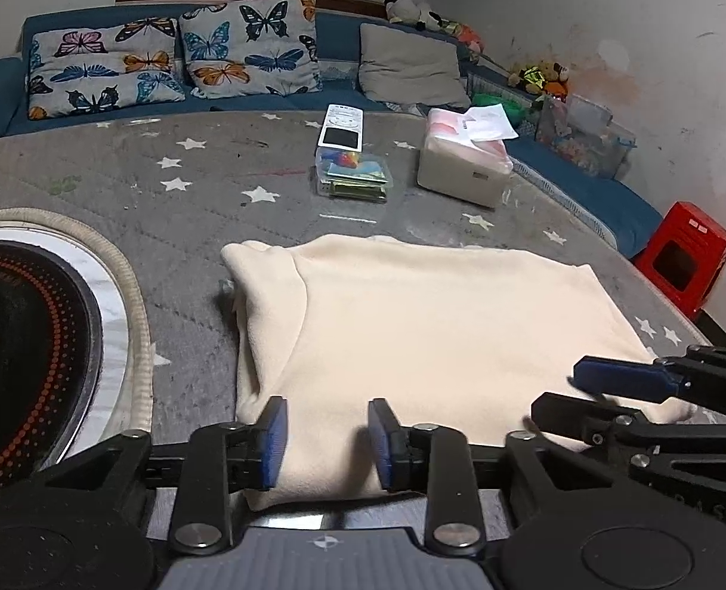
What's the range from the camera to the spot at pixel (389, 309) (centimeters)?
22.7 centimeters from the camera.
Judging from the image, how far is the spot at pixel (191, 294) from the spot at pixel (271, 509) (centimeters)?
Best guess: 13.5 centimeters.
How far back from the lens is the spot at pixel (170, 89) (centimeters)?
Around 141.1 centimeters.
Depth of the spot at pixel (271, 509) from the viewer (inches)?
I'd estimate 6.1 inches.
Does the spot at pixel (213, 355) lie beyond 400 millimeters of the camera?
No
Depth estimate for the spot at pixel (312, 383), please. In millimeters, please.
Roughly 174 millimeters.
